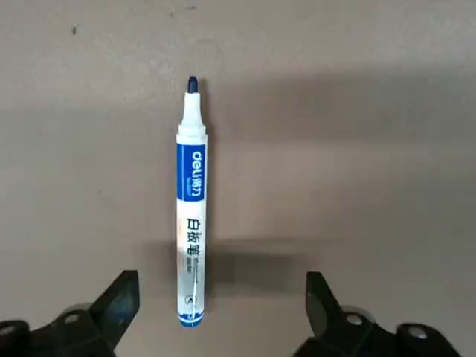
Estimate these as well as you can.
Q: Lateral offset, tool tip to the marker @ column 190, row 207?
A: 16 millimeters to the left.
